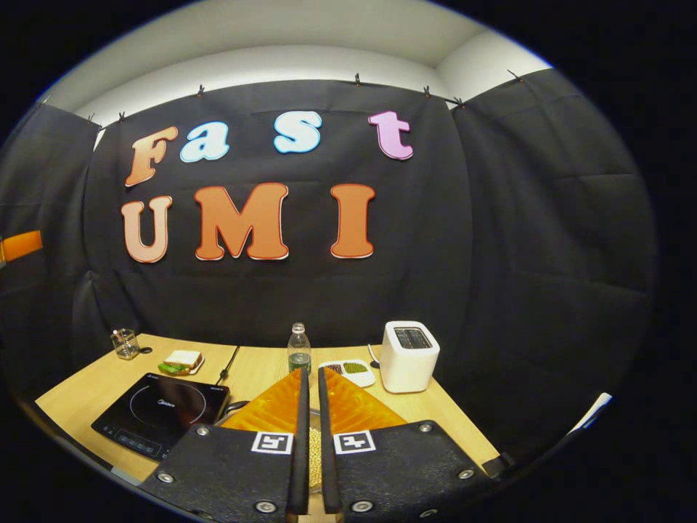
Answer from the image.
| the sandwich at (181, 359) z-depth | 18.7 in |
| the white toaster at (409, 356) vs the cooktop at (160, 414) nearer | the cooktop |
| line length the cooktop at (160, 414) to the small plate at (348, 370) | 19.5 in |
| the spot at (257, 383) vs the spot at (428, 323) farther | the spot at (428, 323) |
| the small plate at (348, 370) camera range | 22.8 in |
